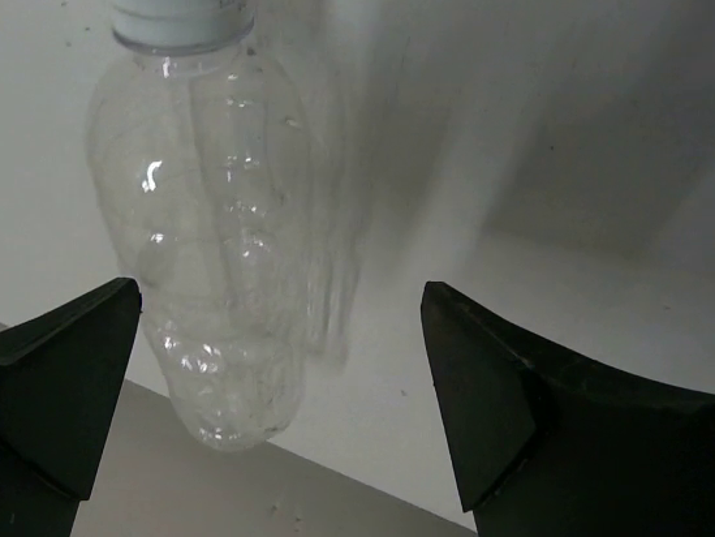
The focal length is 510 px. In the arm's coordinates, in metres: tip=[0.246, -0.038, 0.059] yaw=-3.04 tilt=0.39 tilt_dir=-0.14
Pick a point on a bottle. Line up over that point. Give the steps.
Bottle: at (199, 145)
Going straight down, the gripper lands at: (332, 192)
Error right in the image ≈ -0.046 m
Error up in the image ≈ 0.016 m
Image right, in the arm's axes = (cos(yaw), sin(yaw)) = (cos(-3.04), sin(-3.04)) = (-0.995, -0.101)
Image up, in the arm's axes = (-sin(yaw), cos(yaw)) = (0.101, -0.995)
Move = error right × image right + error up × image up = -0.046 × (-0.995, -0.101) + 0.016 × (0.101, -0.995) = (0.047, -0.011) m
New position = tip + move = (0.246, -0.038) + (0.047, -0.011) = (0.293, -0.049) m
Length of the move = √(0.047² + (-0.011)²) = 0.048 m
Lined up before moving (within 0.02 m)? 0.048 ≥ 0.02, so no
